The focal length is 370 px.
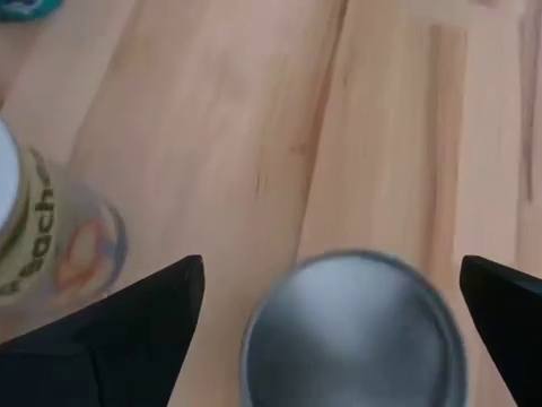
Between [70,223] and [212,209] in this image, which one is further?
[212,209]

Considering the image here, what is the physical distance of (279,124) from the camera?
0.234 metres

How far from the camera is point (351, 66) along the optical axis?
9.85 inches

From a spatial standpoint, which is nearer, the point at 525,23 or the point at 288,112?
the point at 288,112

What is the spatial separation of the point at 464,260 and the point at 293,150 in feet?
0.469

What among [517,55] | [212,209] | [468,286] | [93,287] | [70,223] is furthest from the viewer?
[517,55]

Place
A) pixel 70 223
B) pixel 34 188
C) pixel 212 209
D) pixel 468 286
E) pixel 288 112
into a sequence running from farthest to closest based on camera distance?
1. pixel 288 112
2. pixel 212 209
3. pixel 70 223
4. pixel 34 188
5. pixel 468 286

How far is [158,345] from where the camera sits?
0.082 m

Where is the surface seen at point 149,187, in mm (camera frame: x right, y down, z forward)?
(-70, -10, 219)

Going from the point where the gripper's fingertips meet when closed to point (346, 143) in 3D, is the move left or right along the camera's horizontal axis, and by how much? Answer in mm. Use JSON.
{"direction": "right", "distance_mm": 28}

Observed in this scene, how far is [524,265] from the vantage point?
0.213m

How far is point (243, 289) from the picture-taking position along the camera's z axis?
0.668 feet

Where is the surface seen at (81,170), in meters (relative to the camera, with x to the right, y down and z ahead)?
(-0.108, -0.019, 0.221)

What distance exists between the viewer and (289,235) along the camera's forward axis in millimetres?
213

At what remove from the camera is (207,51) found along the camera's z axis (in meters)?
0.248

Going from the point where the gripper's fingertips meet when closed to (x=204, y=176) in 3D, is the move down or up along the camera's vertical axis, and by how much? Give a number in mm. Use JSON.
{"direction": "up", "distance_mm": 35}

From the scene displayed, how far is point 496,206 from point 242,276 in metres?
0.167

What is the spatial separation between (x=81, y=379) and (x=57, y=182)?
99mm

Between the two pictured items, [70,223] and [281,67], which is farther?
[281,67]

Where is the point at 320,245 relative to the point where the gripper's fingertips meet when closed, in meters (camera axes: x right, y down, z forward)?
(0.009, 0.006, 0.105)

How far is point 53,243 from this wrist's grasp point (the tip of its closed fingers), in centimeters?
10.2

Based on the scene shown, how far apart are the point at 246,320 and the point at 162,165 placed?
4.05 inches

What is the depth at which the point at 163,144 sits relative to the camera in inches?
8.96

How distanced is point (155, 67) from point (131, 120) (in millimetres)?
40

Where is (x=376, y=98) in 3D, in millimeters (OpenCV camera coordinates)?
(72, -71, 243)

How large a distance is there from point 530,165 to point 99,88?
28.7cm

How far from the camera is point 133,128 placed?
230 mm
